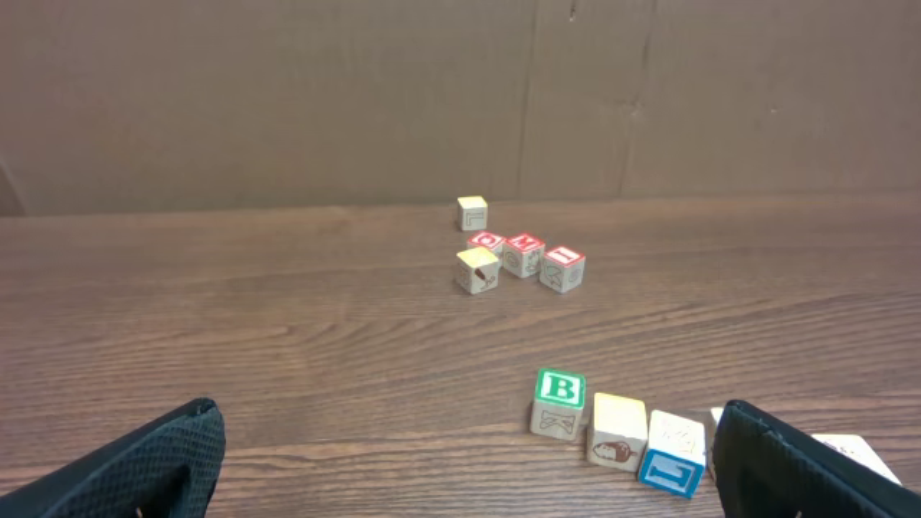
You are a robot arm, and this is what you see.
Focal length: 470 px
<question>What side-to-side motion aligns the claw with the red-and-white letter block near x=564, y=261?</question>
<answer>Right by 9.3 centimeters</answer>
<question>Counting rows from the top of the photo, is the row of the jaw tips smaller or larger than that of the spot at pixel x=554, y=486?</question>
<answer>Smaller</answer>
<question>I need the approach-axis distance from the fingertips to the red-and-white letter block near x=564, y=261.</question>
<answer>31.3 centimeters</answer>
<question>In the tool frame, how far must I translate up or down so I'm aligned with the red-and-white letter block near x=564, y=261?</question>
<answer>Down by 11.7 centimeters</answer>
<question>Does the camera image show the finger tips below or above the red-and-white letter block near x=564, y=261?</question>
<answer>Below</answer>
